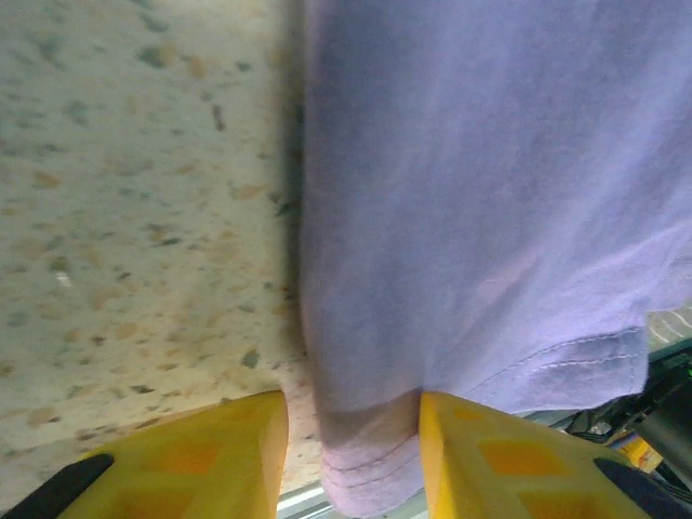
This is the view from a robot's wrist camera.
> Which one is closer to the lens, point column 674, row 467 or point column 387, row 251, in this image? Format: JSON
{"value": "point column 387, row 251"}
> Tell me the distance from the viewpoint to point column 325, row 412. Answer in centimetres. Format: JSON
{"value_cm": 9.1}
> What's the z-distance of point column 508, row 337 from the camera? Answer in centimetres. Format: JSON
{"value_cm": 11.4}
